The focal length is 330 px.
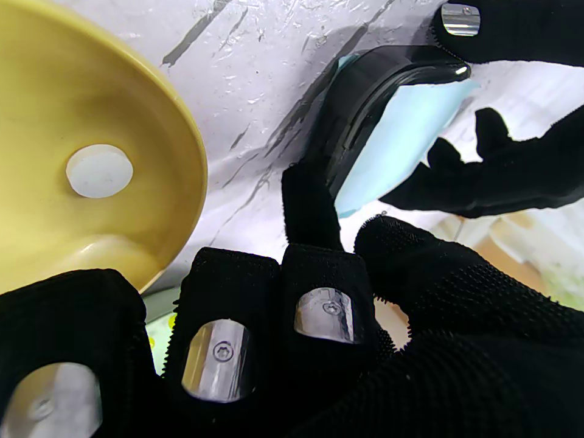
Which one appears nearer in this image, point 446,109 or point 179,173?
point 179,173

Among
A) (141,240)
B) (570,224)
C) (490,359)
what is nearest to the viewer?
(490,359)

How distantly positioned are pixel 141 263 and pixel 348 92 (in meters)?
0.086

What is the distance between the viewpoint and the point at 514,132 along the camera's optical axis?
327 millimetres

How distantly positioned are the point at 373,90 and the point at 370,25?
0.067ft

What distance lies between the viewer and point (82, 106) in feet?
0.220

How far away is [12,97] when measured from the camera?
0.201 ft

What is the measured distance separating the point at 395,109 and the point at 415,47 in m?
0.024

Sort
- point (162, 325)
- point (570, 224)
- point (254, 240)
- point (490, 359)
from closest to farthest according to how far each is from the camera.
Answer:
point (490, 359), point (162, 325), point (254, 240), point (570, 224)

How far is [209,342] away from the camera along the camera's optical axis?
0.063 metres

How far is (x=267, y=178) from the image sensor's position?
0.443 feet

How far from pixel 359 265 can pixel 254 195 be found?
0.072 metres

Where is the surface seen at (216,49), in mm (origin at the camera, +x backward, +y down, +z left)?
(-81, -41, 18)

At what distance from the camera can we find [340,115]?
11.5 cm

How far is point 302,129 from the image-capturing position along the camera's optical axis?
12.4 cm

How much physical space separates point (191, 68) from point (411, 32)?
8.4cm

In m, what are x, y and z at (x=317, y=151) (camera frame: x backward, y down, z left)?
(-0.128, -0.026, -0.010)

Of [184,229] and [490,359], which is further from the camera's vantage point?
[184,229]

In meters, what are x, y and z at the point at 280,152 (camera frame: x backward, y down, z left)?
(-0.127, -0.025, 0.004)

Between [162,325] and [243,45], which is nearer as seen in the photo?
[243,45]

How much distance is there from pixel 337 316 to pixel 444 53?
0.110 meters

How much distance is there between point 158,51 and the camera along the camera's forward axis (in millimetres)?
73

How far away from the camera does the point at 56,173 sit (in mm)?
79
